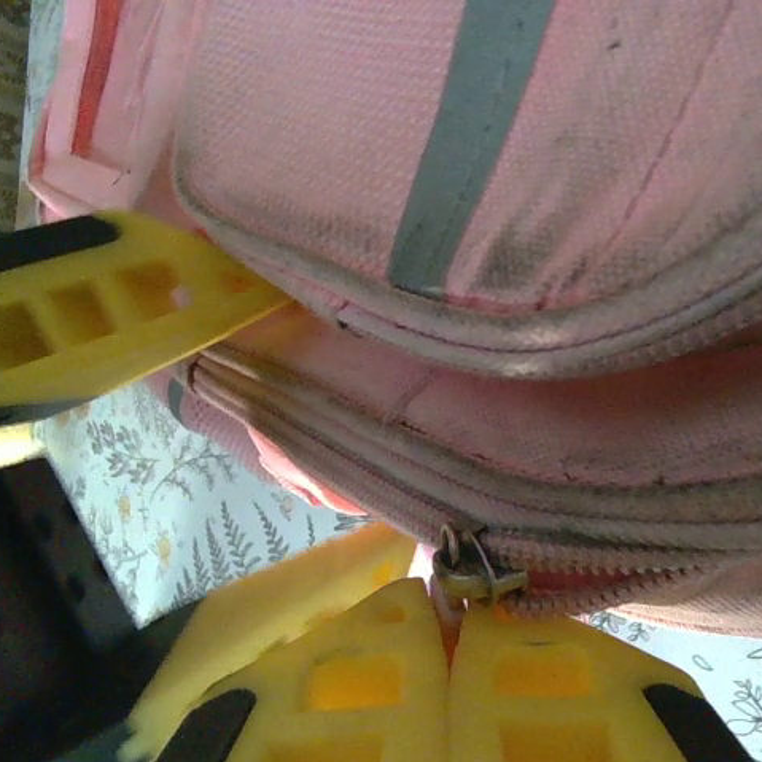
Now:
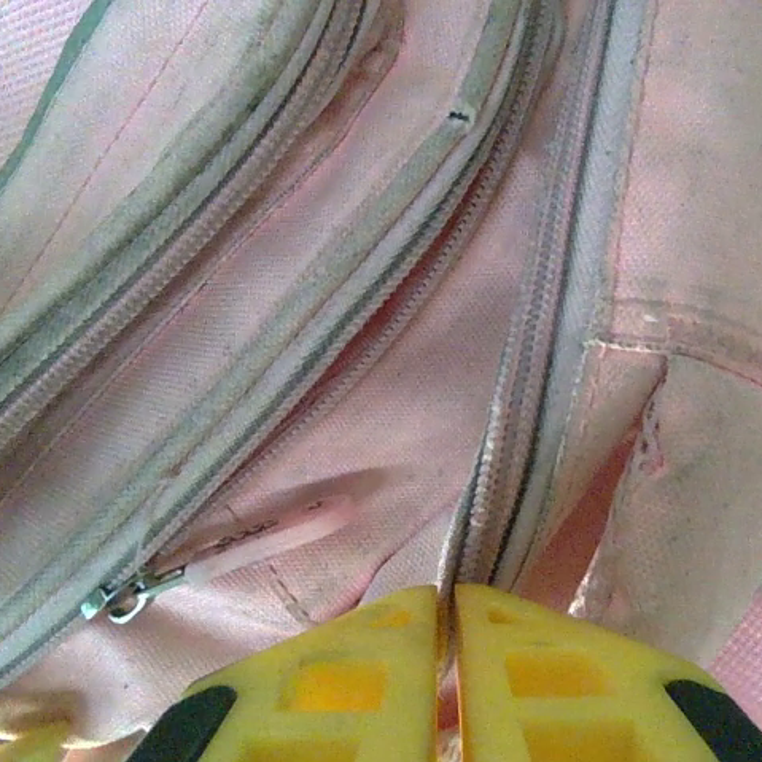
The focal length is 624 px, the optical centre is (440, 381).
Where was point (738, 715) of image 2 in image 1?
on the gripper
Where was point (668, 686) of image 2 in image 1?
on the gripper
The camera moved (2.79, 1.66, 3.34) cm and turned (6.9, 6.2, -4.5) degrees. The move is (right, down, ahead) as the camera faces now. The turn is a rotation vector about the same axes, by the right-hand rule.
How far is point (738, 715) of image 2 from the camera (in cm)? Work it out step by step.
In image 1: it moves with the camera, so can't triangulate
Depth ~ 5.8 cm
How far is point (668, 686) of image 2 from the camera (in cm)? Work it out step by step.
In image 1: it moves with the camera, so can't triangulate
Depth ~ 6.3 cm
